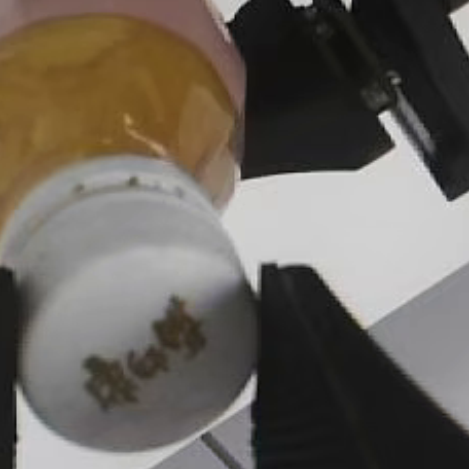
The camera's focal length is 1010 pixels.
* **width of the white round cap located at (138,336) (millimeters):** 25
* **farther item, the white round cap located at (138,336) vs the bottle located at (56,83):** bottle
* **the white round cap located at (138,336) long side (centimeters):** 4
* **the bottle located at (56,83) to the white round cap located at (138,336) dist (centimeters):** 4
